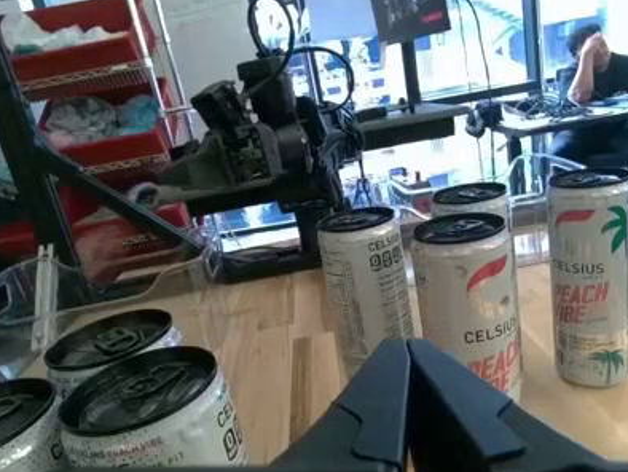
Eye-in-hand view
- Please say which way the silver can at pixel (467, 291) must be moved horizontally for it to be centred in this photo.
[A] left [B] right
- A
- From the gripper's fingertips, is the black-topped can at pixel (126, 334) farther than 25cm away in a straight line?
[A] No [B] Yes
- A
